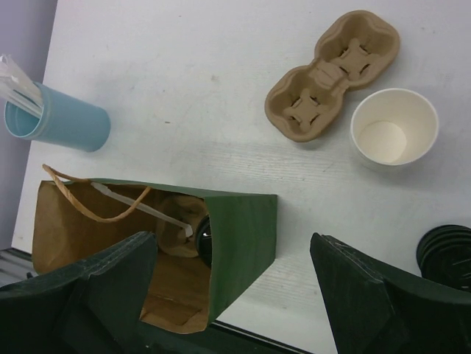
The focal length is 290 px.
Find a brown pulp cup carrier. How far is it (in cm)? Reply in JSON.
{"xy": [358, 47], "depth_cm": 45.5}
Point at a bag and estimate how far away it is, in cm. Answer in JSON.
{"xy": [190, 293], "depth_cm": 34.1}
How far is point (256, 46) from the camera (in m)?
0.54
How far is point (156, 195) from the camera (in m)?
0.52
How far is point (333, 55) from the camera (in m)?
0.46
